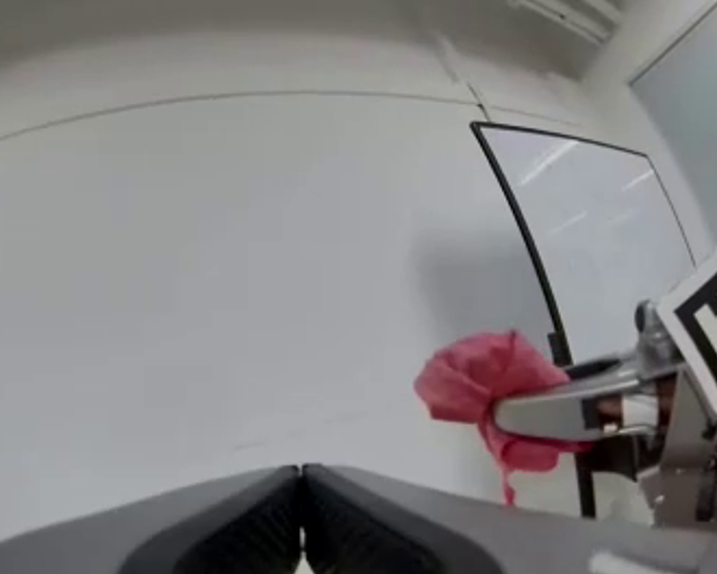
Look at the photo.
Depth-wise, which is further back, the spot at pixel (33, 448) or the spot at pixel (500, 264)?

the spot at pixel (500, 264)

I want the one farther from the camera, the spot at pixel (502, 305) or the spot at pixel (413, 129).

Probably the spot at pixel (413, 129).

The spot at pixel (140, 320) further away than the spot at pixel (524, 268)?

No

